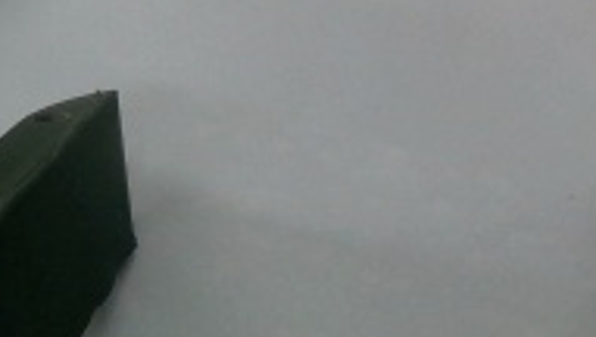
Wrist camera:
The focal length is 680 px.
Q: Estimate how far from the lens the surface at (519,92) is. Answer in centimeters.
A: 11.3cm
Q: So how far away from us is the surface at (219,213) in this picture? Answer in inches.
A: 4.4in
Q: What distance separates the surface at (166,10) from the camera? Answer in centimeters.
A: 12.5cm
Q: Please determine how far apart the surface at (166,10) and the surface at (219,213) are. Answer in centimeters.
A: 4.0cm
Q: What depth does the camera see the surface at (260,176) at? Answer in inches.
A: 4.4in
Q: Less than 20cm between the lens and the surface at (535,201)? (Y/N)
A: Y
